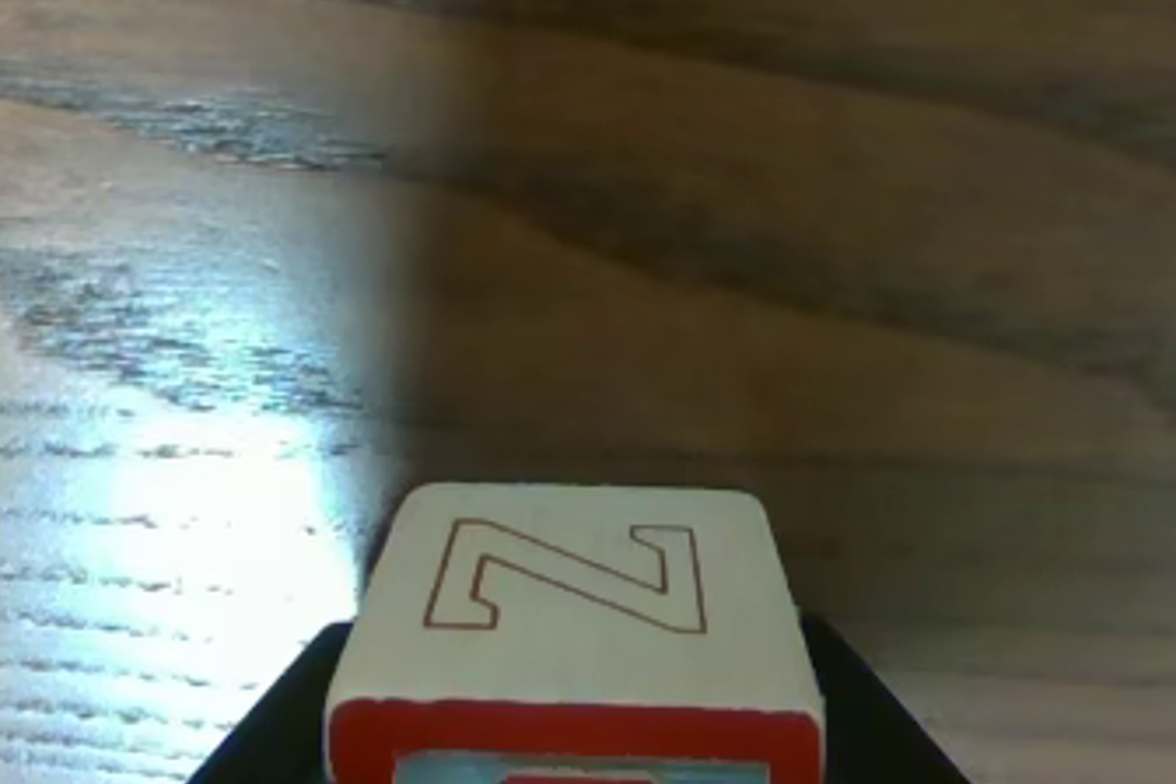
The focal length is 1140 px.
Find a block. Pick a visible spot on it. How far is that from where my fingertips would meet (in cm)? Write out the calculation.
Where the fingertips would meet: pixel (550, 706), depth ≈ 9.5 cm
Block: pixel (575, 694), depth ≈ 6.8 cm
Ahead = object depth - fingertip depth = 6.8 - 9.5 = -2.7 cm
Right of the fingertips ≈ 0.2 cm
Down from the fingertips ≈ -1.1 cm
Distance = √(ahead² + right² + down²) = √((-2.7)² + 0.2² + (-1.1)²) = 2.9 cm
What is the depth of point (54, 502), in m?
0.098
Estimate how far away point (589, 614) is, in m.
0.076
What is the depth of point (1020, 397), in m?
0.091
